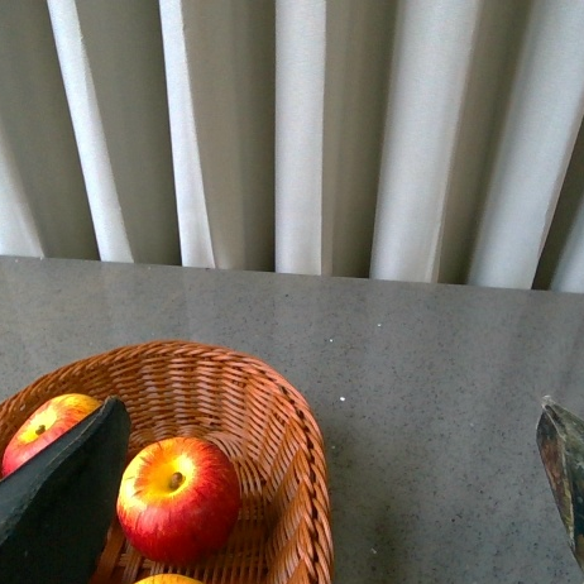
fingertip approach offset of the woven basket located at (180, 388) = 25.0 cm
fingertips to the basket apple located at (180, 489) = 20.6 cm
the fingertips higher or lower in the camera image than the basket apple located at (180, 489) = Higher
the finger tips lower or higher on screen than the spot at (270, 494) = Higher
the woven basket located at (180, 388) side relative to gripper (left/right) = Left
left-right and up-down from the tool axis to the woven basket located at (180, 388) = 9.3 cm left, 19.5 cm down
